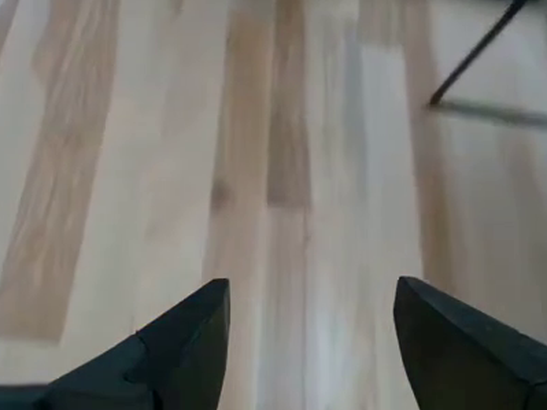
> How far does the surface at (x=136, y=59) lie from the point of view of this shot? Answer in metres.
0.386
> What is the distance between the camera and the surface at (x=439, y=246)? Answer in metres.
0.371
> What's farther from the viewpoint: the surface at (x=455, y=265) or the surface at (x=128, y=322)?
surface at (x=455, y=265)
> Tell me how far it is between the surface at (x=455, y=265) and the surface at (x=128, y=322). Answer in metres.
0.262
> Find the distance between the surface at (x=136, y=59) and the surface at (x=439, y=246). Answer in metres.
0.303
